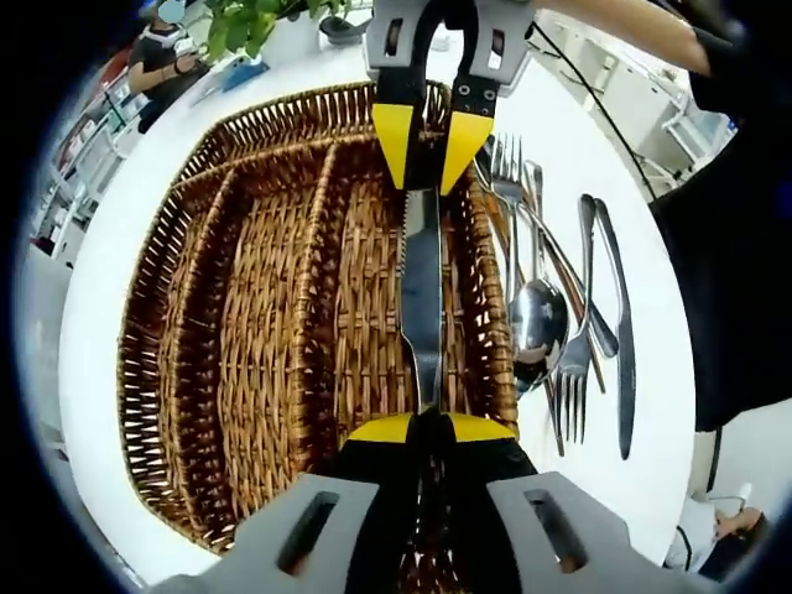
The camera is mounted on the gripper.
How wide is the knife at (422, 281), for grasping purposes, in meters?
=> 0.019 meters
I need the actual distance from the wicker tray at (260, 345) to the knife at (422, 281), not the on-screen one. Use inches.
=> 4.1 inches
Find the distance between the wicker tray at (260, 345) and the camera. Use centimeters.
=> 13.5 centimeters
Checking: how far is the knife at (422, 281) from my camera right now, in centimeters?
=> 12.7 centimeters
